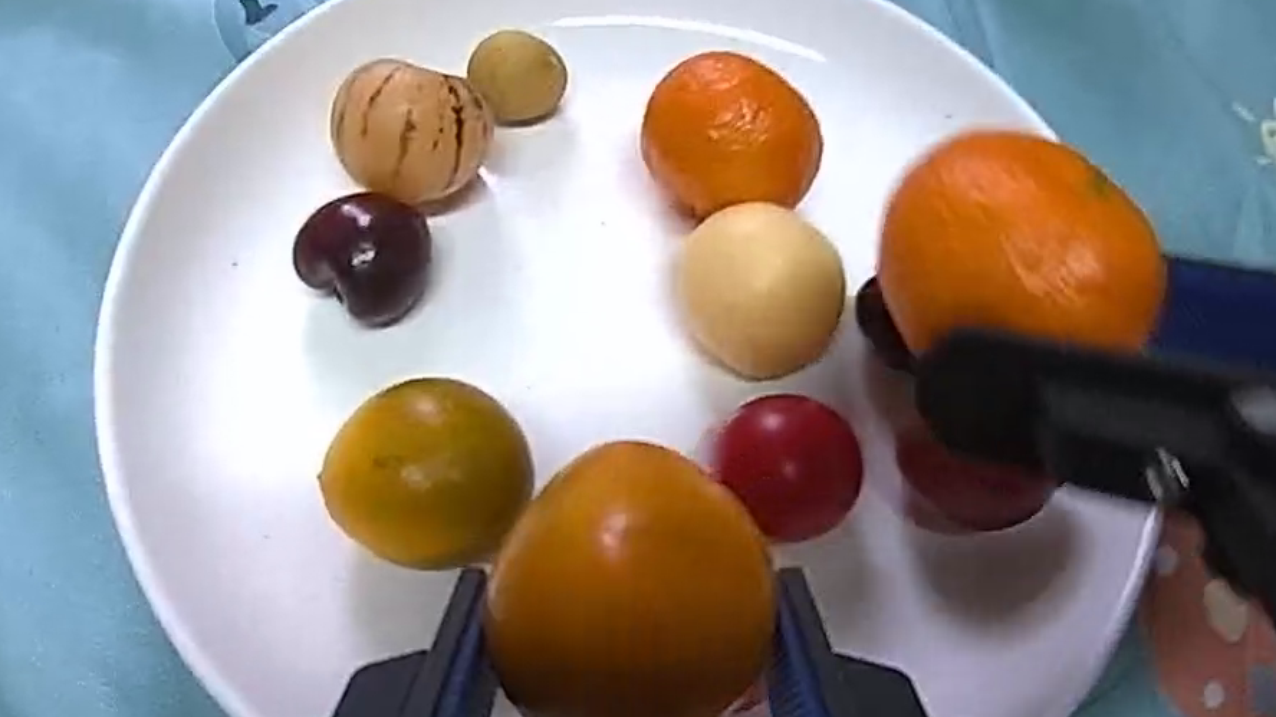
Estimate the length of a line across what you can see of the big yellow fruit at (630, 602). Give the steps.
Physical size ≈ 3.8 cm
Edges: (521, 712), (734, 499)
Size in the image = √((734 - 521)² + (712 - 499)²) = 301 px
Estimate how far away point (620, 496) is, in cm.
10.2
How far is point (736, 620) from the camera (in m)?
0.103
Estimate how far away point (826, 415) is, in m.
0.179
